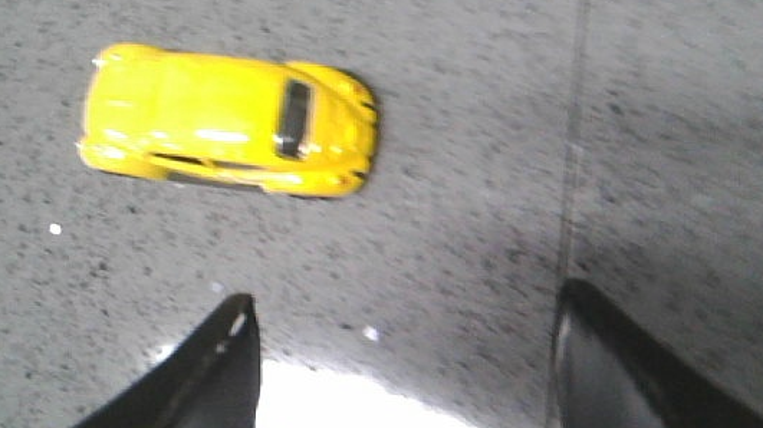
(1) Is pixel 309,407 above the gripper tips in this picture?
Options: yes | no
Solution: no
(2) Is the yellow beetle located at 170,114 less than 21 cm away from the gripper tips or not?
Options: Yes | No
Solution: Yes
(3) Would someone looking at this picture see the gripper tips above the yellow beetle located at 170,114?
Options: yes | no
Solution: no
